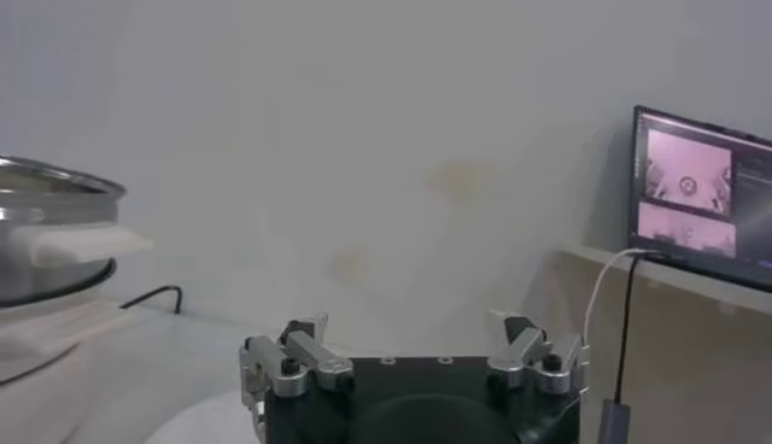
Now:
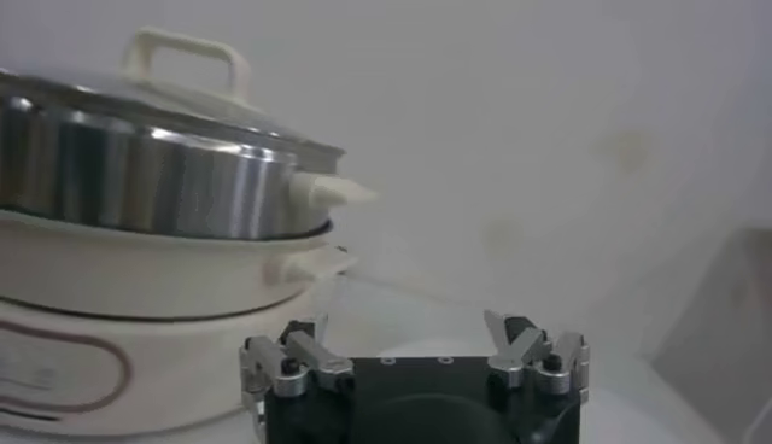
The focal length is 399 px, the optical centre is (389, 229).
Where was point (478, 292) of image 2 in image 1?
[328, 321]
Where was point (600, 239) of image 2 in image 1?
[439, 263]
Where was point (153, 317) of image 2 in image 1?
out of view
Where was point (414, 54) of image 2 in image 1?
[250, 83]
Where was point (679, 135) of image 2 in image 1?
[499, 167]
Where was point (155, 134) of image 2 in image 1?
out of view
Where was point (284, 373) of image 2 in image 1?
on the gripper
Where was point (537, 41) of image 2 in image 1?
[371, 76]
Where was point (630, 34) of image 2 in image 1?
[453, 75]
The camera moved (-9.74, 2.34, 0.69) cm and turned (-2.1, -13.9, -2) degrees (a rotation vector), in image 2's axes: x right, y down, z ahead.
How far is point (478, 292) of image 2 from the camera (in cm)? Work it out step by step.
In image 1: (328, 321)
Lens distortion: small
Corrected for the turn = (328, 321) rotated by (2.1, 13.9, 2) degrees = (423, 305)
Parallax in x = 423 - 478 = -55 px
Pixels from centre = 423 - 389 = 34 px
Depth = (focal length * move right - pixels from centre * move ahead) / parallax = (399 * (-9.74) - 34 * 0.69) / (-55) = (-3886.26 - 23.46) / (-55) = -3909.72 / (-55) = 71.1 cm
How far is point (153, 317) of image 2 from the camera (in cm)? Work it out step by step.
In image 1: out of view, so can't triangulate
Depth: about 24.7 cm
